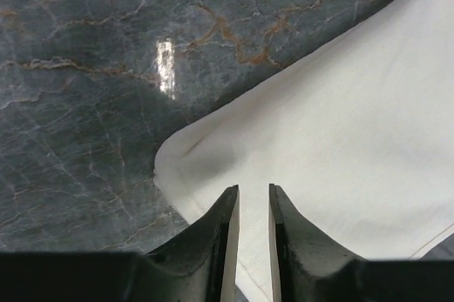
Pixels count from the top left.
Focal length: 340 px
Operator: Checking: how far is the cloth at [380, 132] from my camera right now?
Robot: approx. 0.212 m
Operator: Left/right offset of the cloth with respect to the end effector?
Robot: right 0.078 m
